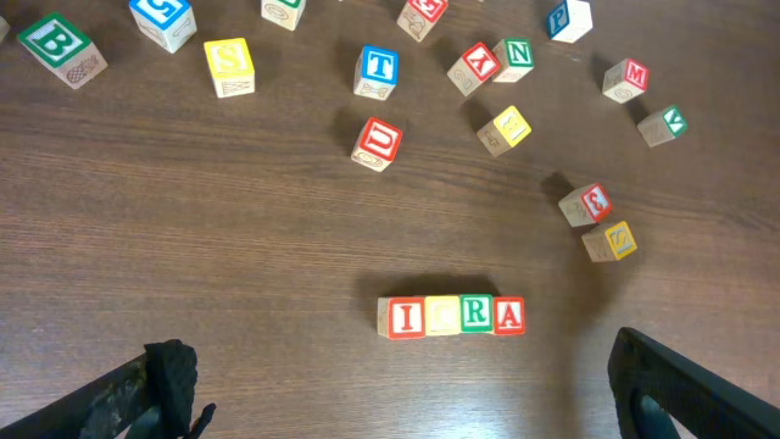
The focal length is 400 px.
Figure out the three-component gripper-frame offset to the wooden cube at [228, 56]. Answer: 12.1 cm to the left / 5.3 cm up / 24.6 cm forward
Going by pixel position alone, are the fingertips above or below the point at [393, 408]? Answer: above
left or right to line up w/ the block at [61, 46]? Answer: left
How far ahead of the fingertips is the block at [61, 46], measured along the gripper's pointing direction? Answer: ~21.3 cm
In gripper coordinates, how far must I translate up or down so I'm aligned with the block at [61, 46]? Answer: 6.1 cm up
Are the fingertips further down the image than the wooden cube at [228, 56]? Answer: yes
